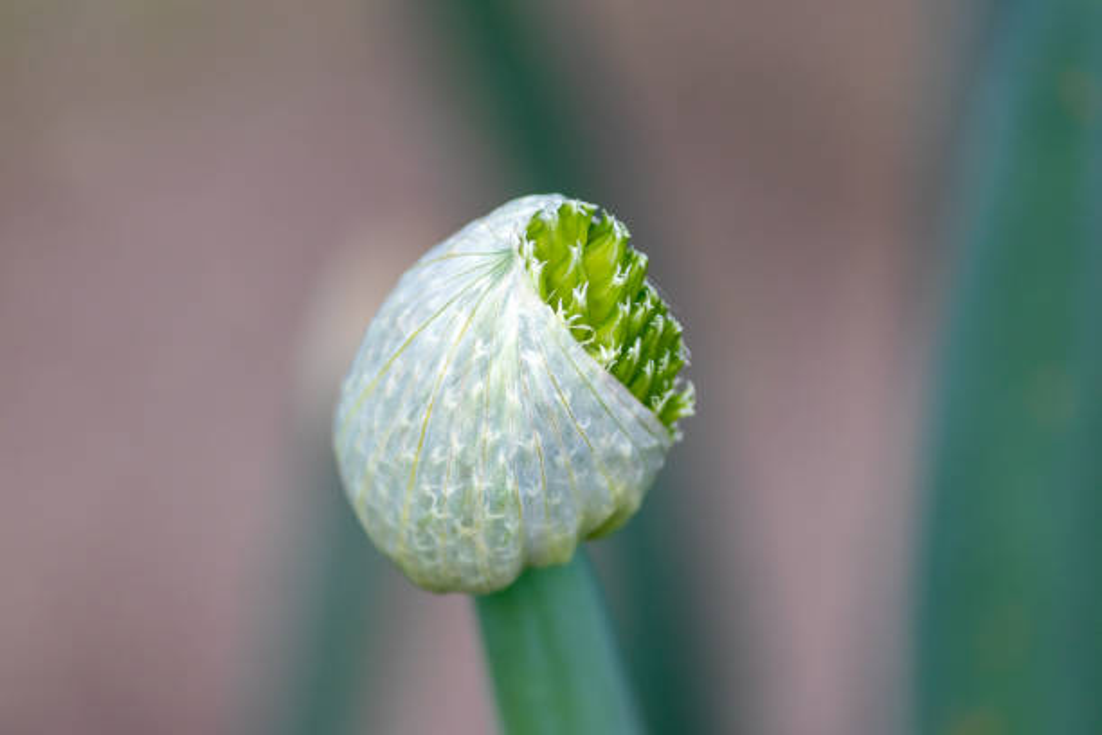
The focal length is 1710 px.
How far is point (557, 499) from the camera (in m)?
0.140
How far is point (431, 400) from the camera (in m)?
0.139
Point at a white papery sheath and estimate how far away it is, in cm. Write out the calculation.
Location: (487, 418)
Endpoints: (458, 235), (512, 580)
Span in pixels = sqrt((512 - 458)**2 + (580 - 235)**2) = 349 px
True span ~ 2.9 cm
Depth = focal length * true span / span in pixels = 1710 * 2.9 / 349 = 14.2 cm
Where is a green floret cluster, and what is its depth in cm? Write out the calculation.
Location: (609, 303)
Endpoints: (548, 211), (686, 415)
Span in pixels = sqrt((686 - 548)**2 + (415 - 211)**2) = 246 px
True span ~ 2.0 cm
Depth = focal length * true span / span in pixels = 1710 * 2.0 / 246 = 13.9 cm
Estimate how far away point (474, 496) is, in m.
0.139
